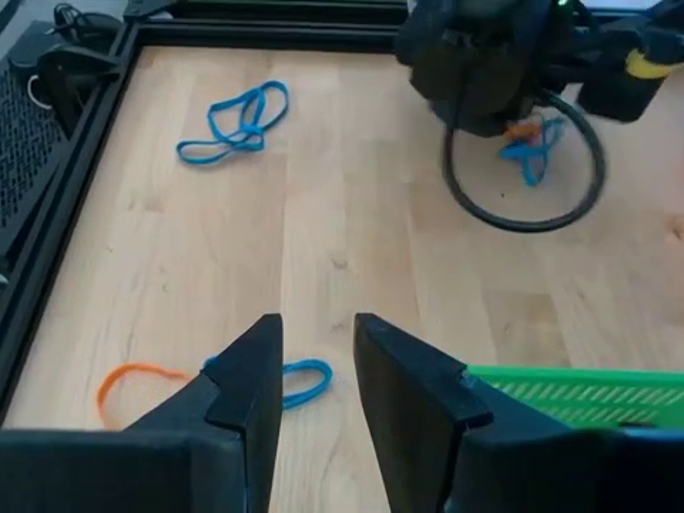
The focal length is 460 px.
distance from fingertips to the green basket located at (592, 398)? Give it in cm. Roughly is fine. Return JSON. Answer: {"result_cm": 21}
